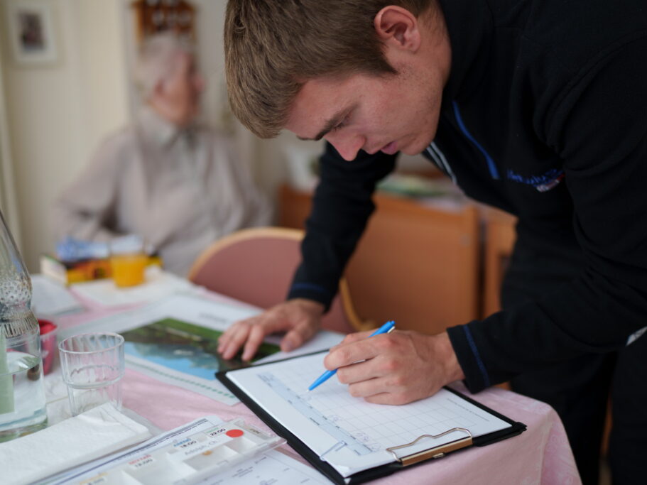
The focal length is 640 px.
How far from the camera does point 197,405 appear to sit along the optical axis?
0.83 meters

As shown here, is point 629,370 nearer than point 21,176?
Yes

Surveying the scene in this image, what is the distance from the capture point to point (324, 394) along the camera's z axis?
0.83 meters

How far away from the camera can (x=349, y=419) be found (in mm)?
766

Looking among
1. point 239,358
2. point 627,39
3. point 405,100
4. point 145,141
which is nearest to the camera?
point 627,39

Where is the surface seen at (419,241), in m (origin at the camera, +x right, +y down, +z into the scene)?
(0.40, -0.01, 2.68)

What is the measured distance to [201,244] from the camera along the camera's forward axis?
252 cm

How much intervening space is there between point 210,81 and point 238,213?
0.71m

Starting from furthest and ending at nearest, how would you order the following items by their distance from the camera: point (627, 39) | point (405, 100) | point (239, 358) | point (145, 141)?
point (145, 141) > point (239, 358) > point (405, 100) > point (627, 39)

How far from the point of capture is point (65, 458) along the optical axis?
0.66 metres

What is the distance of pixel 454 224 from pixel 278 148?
47.1 inches

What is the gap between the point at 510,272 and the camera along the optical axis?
1.30 meters

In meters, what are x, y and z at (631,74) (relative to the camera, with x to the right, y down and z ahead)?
(0.34, -0.19, 0.71)

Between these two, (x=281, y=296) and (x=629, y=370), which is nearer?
(x=629, y=370)

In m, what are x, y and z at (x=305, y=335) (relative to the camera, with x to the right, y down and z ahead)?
(-0.03, 0.15, 1.06)

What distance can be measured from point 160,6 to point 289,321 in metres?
2.04

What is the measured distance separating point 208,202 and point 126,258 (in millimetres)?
1152

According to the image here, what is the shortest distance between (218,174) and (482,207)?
107 centimetres

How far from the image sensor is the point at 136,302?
130cm

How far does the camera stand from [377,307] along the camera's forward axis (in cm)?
296

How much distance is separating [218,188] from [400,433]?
6.60 ft

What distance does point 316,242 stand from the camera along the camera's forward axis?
1257mm

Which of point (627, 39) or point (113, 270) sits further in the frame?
point (113, 270)
